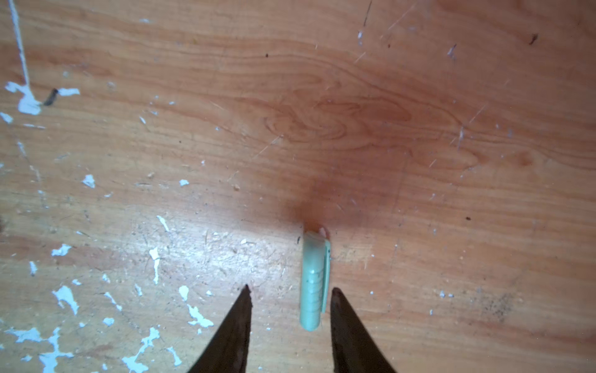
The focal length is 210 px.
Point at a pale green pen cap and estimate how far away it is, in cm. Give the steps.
Location: (313, 280)
Opposite edges: (313, 330), (317, 232)
Span in pixels = sqrt((317 - 313)**2 + (330 - 232)**2) = 98 px
Real span ~ 5.8 cm
Distance = focal length * real span / span in pixels = 210 * 5.8 / 98 = 12.4 cm
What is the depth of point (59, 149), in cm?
11.1
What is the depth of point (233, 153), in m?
0.117
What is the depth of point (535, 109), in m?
0.123
